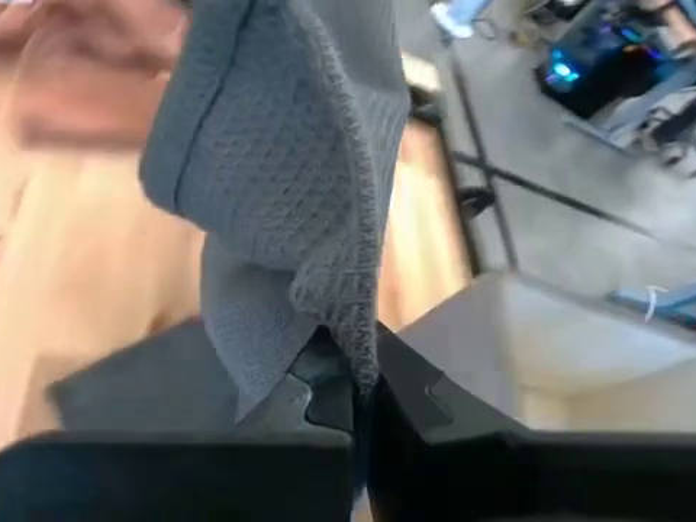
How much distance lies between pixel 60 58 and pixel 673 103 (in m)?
3.543

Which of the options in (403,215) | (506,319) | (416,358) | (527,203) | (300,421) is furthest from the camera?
(527,203)

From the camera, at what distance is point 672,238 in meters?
3.103

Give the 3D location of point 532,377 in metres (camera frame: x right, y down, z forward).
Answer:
(0.198, 0.126, 0.529)

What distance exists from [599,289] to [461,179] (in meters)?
1.879

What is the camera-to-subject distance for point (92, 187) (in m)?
0.471

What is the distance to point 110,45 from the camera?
1.679 ft

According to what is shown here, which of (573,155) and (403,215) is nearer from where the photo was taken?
(403,215)

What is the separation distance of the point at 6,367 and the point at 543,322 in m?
0.472

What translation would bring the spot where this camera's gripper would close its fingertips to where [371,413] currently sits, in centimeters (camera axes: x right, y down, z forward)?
(0.4, 0.8, -2.5)

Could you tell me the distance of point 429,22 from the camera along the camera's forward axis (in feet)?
9.291

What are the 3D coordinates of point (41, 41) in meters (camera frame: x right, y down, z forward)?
(-0.338, -0.243, 0.489)

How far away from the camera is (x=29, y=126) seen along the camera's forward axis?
1.524ft

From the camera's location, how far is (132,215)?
18.94 inches

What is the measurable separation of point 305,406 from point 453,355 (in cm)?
37.7

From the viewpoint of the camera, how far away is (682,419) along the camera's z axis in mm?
487

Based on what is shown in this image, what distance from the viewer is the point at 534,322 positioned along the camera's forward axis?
0.461 m

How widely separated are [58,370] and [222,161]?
0.360 meters

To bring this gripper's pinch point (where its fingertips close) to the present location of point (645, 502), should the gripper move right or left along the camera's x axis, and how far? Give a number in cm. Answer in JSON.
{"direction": "right", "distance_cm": 2.3}

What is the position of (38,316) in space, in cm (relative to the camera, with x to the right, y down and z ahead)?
(-27.0, 4.9, 38.8)

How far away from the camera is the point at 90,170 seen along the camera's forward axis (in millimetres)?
479

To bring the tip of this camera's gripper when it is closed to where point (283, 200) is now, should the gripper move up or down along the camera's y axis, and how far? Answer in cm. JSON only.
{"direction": "up", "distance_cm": 3.3}

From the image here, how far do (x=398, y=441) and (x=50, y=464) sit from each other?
0.050 metres

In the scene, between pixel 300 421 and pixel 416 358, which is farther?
pixel 416 358

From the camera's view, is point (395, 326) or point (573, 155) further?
point (573, 155)

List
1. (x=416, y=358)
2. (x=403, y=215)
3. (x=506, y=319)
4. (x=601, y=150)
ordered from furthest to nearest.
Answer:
(x=601, y=150), (x=403, y=215), (x=506, y=319), (x=416, y=358)

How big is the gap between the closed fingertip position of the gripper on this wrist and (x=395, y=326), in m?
0.499
